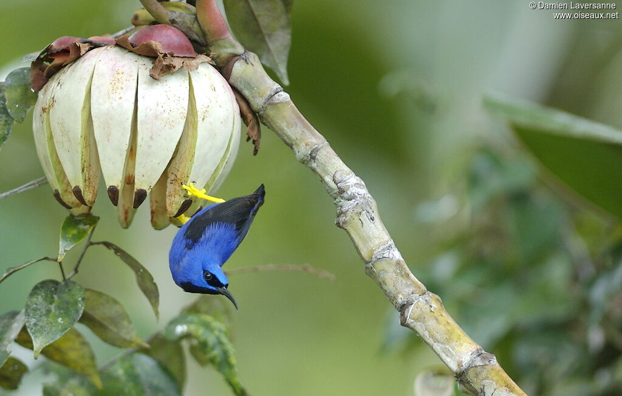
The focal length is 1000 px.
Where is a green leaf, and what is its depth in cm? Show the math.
Position in the image: (68, 353)
Edge pixels: (20, 331), (96, 365)
Apparent span = √((96 − 20)² + (365 − 331)²) = 83 px
Actual span ≈ 5.6 cm
Distance = focal length × actual span / apparent span = 1000 × 5.6 / 83 = 67.5 cm
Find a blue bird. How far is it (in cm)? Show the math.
Position in the image: (211, 242)
Edge pixels: (183, 289), (262, 184)
Apparent span = √((262 − 183)² + (289 − 184)²) = 131 px
Actual span ≈ 8.4 cm
Distance = focal length × actual span / apparent span = 1000 × 8.4 / 131 = 64.1 cm
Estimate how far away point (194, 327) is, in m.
0.702
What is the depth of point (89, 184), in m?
0.581
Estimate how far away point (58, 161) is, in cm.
58.5
